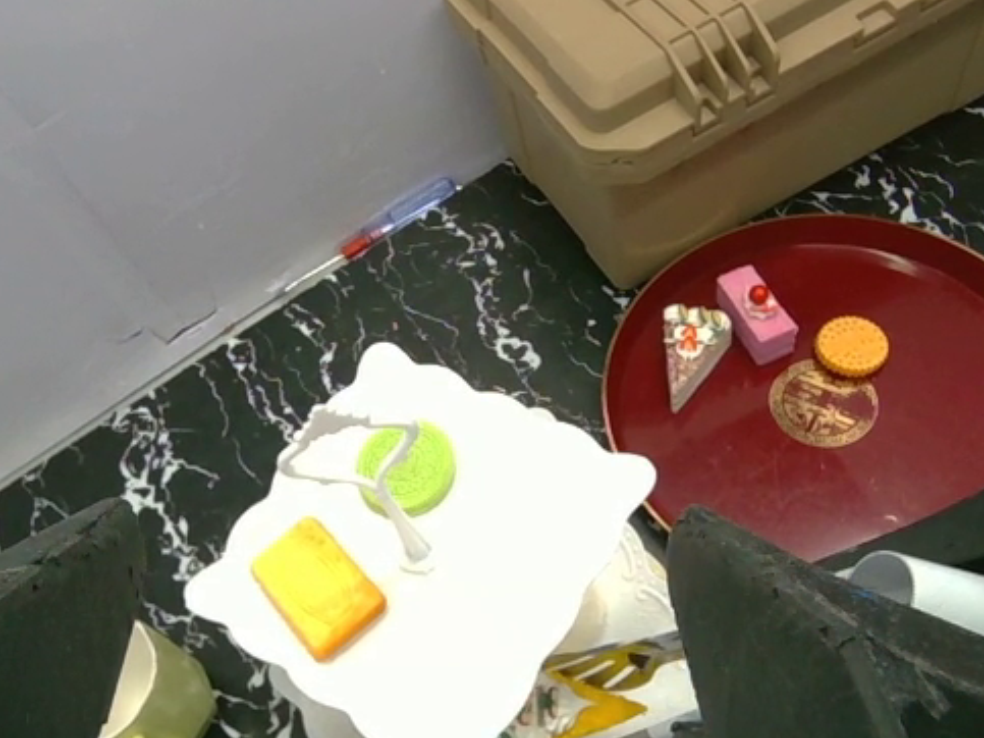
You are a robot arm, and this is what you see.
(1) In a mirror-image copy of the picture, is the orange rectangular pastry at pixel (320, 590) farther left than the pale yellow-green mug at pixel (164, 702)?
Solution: Yes.
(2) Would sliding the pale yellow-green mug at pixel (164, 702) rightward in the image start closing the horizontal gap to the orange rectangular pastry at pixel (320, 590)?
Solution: Yes.
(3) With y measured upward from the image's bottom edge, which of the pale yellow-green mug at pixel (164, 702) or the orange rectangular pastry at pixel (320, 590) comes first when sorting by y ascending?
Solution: The pale yellow-green mug.
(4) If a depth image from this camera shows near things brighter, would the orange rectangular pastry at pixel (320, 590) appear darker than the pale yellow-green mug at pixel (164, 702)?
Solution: No.
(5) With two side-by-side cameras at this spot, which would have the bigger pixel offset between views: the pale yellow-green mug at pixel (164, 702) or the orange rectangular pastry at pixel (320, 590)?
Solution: The orange rectangular pastry.
